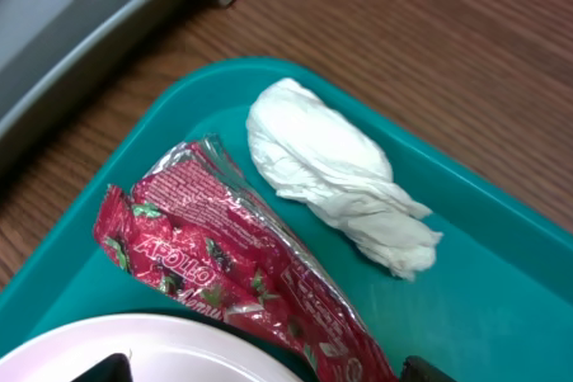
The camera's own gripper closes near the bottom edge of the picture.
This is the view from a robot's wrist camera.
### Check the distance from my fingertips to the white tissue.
I estimate 80 millimeters.

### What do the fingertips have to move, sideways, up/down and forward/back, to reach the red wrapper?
30 millimeters to the left, 1 millimeter up and 76 millimeters forward in the gripper frame.

